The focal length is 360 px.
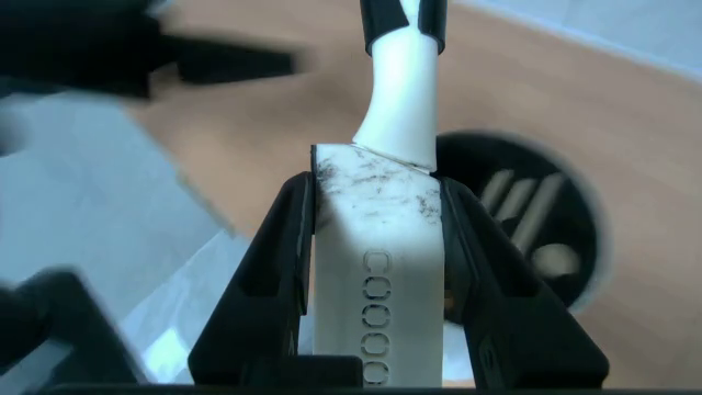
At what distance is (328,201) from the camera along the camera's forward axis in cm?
12.3

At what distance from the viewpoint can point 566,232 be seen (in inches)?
8.40

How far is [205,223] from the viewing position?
1.356 m

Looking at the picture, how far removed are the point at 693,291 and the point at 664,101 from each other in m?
0.268

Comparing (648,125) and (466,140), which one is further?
(648,125)

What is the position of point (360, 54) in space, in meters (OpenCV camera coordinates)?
(0.022, -0.249, 0.630)

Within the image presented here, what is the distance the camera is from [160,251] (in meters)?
1.284

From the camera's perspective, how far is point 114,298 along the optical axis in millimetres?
1250

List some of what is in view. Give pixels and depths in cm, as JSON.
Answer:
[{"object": "holder", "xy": [527, 214], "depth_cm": 22.3}]

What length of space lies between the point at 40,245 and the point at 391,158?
1309mm

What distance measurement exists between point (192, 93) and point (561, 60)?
24.21 inches

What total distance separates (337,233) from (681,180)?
0.493 metres

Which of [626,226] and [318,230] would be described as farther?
[626,226]

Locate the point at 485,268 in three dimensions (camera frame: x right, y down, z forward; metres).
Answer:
(0.035, 0.018, 0.091)

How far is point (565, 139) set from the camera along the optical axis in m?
0.470

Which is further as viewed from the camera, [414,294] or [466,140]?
[466,140]

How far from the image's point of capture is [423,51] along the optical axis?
0.123 meters

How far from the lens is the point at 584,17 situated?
550 mm
